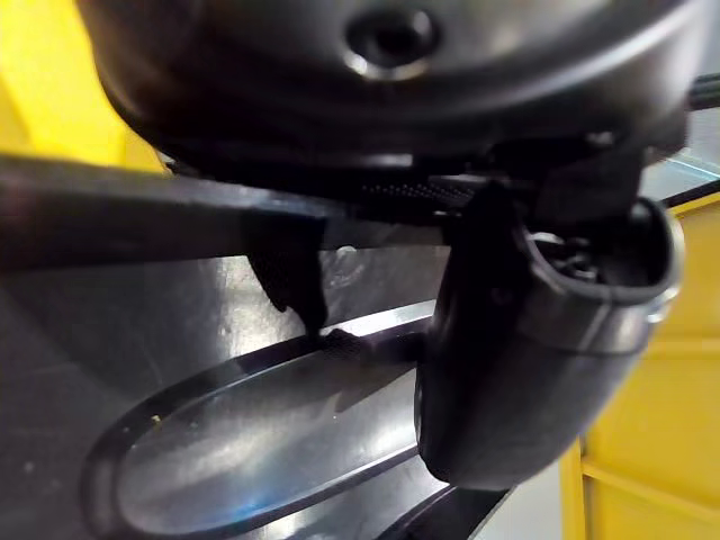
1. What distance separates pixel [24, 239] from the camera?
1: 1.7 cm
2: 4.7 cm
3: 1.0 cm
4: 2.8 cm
2
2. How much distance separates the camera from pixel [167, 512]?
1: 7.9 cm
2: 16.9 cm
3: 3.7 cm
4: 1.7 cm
1
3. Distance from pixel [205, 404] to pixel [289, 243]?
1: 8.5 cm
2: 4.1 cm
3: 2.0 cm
2
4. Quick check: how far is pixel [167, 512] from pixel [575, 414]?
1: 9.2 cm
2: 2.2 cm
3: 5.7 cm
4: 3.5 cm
1
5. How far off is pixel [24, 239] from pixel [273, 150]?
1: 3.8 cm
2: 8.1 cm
1
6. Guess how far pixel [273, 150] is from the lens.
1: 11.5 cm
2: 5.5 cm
2
